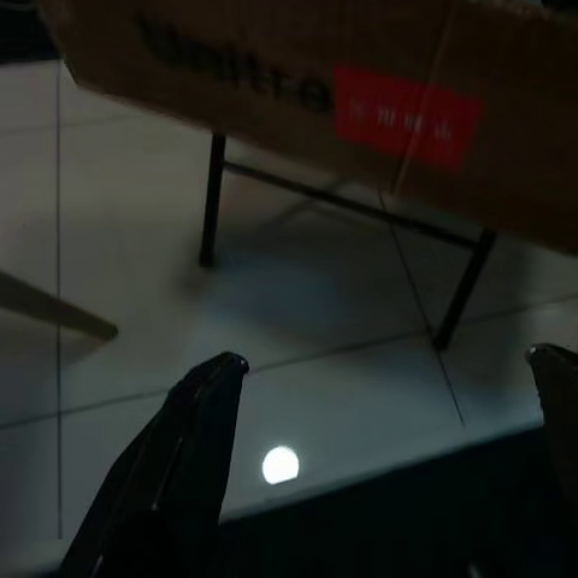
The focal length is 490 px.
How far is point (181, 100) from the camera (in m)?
0.42
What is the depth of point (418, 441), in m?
0.74
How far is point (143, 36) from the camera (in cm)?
37.6
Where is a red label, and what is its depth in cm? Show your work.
Location: (406, 117)
Edges: (334, 100), (472, 135)
Span in the image = √((472 − 334)² + (135 − 100)²) = 142 px
True span ≈ 10.2 cm
Depth = focal length × true span / span in the image = 490 × 10.2 / 142 = 35.2 cm
